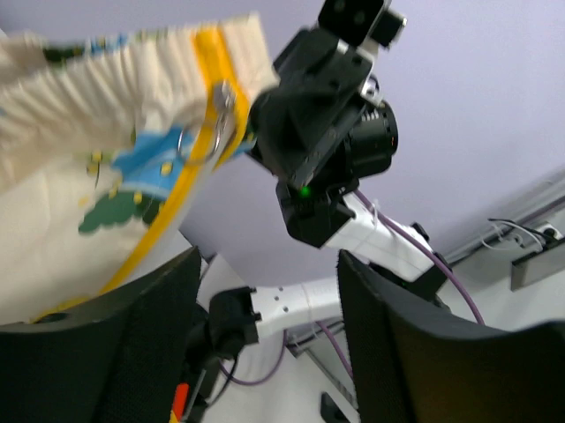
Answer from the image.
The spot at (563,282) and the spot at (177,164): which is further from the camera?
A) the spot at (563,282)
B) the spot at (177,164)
A
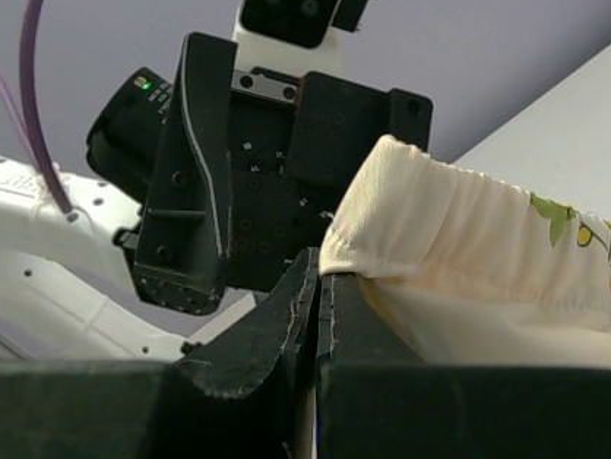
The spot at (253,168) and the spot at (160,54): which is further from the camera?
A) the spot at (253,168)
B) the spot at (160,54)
B
